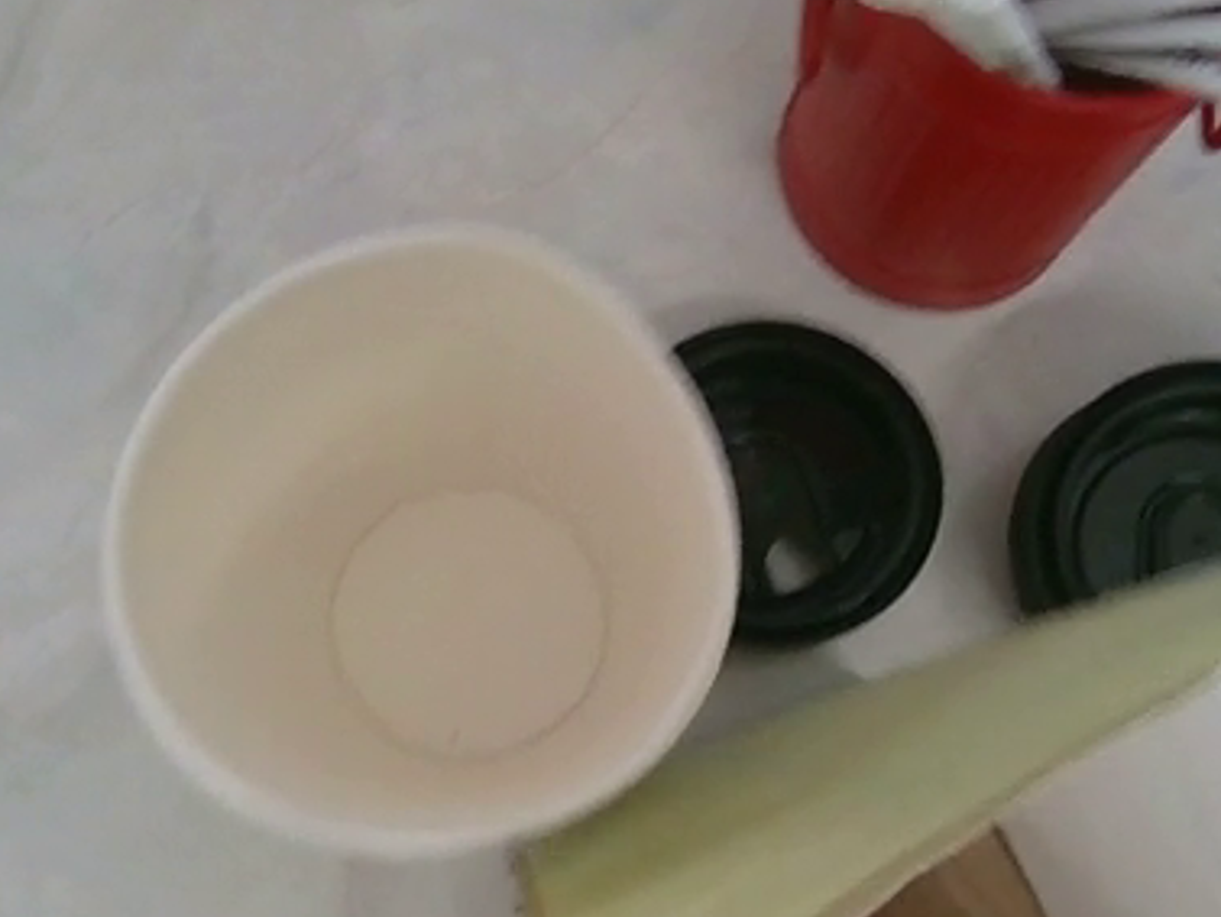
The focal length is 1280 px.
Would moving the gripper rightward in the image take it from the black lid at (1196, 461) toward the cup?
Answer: No.
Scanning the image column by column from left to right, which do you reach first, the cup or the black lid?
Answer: The cup.
